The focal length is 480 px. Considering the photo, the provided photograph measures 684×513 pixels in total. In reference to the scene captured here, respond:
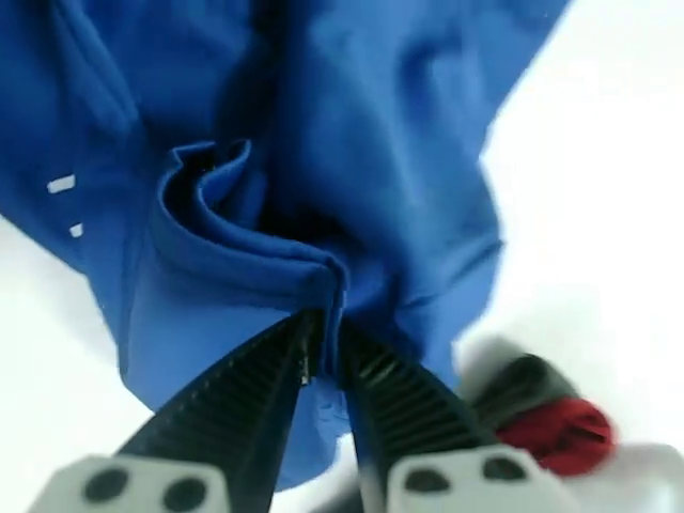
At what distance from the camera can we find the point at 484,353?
0.222 m

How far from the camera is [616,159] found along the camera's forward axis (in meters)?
0.222

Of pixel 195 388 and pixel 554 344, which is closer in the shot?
pixel 195 388

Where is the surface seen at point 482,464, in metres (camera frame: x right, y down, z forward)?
(0.021, 0.034, 0.078)

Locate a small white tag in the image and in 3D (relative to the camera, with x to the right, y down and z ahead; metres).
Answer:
[61, 184], at (-0.086, -0.022, 0.144)

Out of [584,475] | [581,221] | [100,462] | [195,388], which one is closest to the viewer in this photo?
[100,462]

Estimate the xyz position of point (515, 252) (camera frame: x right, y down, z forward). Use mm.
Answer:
(73, -2, 215)

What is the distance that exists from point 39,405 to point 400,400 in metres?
0.137

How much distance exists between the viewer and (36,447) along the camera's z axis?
0.551ft

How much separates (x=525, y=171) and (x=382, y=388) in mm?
141

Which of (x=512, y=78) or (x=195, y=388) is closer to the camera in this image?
(x=195, y=388)

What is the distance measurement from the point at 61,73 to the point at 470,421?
13.9cm

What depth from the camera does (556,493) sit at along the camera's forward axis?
72mm

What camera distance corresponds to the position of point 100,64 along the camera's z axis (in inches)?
5.28

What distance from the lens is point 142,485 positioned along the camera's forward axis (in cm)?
7.1

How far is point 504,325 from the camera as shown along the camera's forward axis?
22.2 cm

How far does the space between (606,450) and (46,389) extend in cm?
20.5

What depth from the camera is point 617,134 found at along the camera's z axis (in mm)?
219
